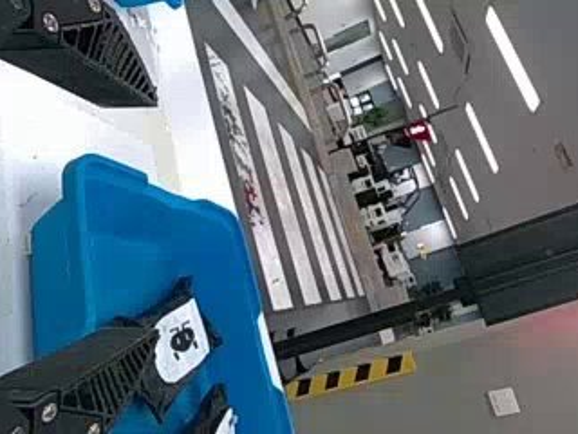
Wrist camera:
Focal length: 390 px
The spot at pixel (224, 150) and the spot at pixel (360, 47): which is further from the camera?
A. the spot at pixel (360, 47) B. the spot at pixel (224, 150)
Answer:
A
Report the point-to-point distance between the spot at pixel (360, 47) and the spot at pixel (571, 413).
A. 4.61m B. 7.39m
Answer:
B
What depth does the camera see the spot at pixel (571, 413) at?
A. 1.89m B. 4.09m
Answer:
A
